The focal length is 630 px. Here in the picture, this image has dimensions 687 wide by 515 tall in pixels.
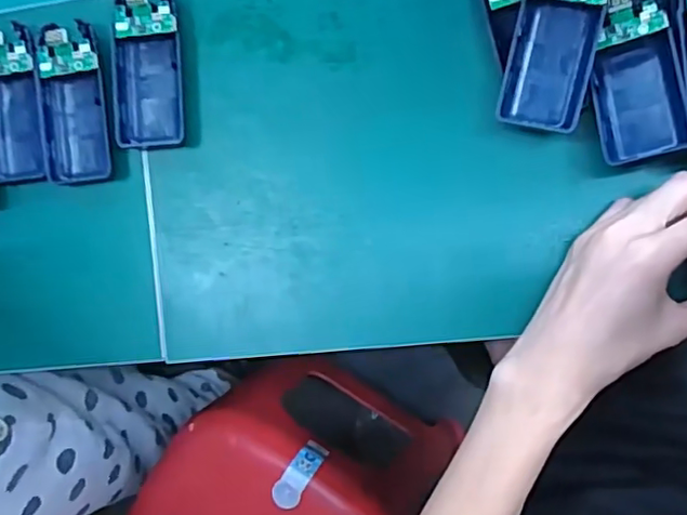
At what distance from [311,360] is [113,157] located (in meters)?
0.717

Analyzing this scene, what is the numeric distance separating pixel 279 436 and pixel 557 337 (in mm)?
463

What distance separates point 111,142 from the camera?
0.431 metres

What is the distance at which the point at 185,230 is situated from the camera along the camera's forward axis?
0.428m

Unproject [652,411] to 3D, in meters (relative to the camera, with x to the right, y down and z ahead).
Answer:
(0.237, 0.118, 0.461)

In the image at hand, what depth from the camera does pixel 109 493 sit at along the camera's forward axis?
75.8 cm

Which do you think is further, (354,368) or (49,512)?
(354,368)

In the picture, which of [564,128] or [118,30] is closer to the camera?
[564,128]

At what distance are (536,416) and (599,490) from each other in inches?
6.99

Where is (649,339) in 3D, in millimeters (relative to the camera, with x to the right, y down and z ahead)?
(160, 43, 316)

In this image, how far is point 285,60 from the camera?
1.371 ft

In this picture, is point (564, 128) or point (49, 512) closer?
point (564, 128)

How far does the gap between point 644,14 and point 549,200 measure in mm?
114

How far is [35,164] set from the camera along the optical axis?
1.465 feet

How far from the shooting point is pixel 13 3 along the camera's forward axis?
48.6 centimetres

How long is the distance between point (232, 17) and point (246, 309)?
0.626 feet

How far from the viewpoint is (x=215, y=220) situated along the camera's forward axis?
42.4cm

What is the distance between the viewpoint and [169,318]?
43.2cm

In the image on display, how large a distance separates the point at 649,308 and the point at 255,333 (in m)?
0.241

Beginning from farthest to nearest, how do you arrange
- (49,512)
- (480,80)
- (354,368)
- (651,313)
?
(354,368) > (49,512) > (480,80) > (651,313)

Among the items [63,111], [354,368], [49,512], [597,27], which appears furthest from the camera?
[354,368]

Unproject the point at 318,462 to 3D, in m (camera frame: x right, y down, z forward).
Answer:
(-0.027, 0.235, 0.712)

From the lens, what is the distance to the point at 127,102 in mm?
432
